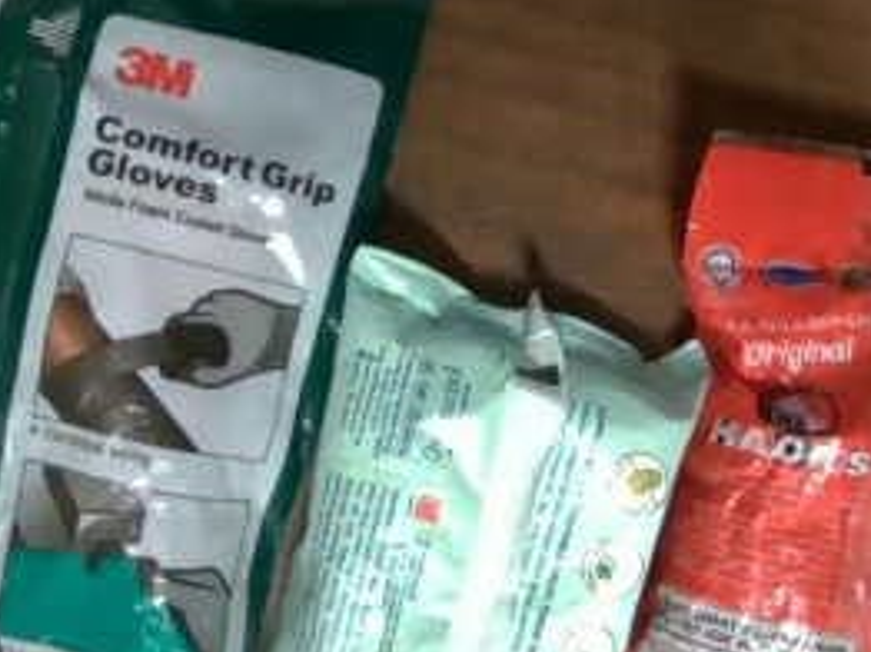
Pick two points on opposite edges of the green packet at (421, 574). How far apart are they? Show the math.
Physical size ≈ 7.2 cm
Edge pixels: (301, 543), (628, 630)
Apparent size = √((628 - 301)² + (630 - 543)²) = 338 px
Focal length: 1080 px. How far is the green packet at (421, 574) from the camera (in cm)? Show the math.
Distance from the camera = focal length · physical size / apparent size = 1080 · 7.2 / 338 = 23.0 cm
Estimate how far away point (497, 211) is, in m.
0.25
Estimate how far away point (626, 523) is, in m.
0.23
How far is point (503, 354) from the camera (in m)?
0.23
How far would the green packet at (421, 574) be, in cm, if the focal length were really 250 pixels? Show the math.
Distance from the camera = focal length · physical size / apparent size = 250 · 7.2 / 338 = 5.3 cm
